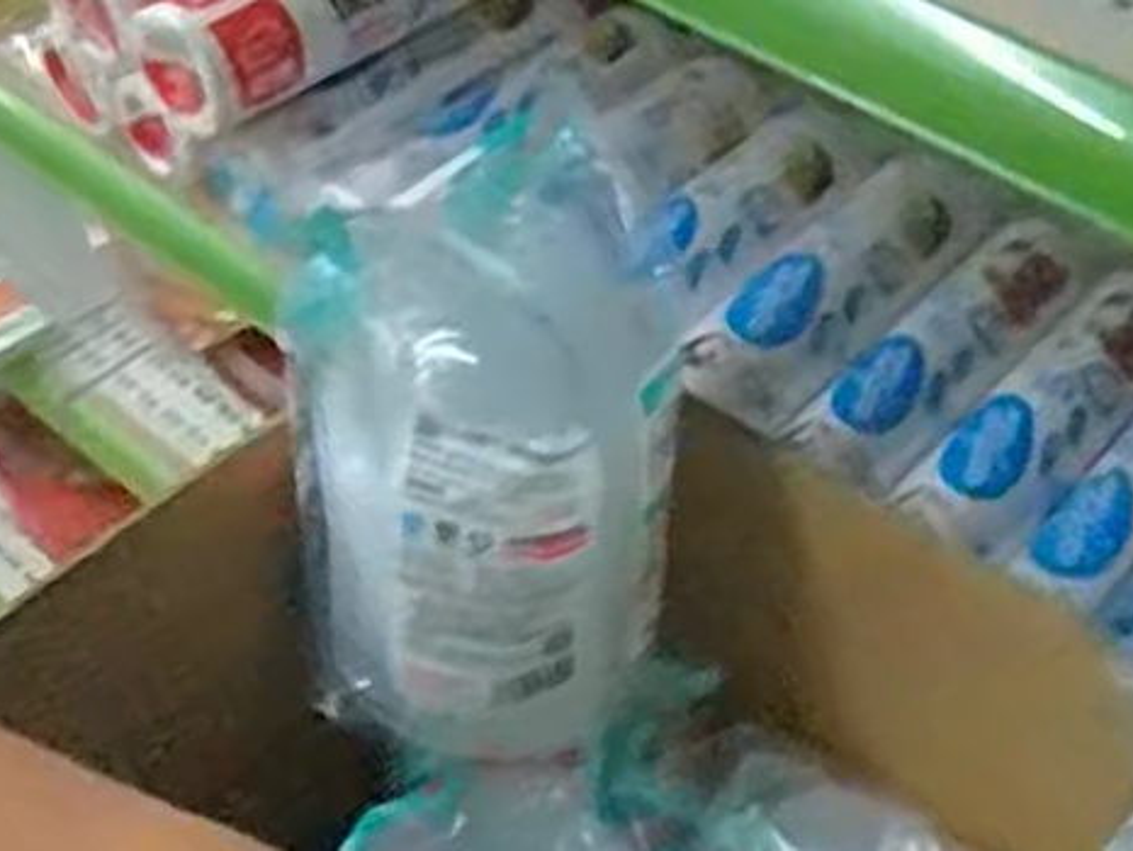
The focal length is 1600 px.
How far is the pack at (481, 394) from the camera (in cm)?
52.4
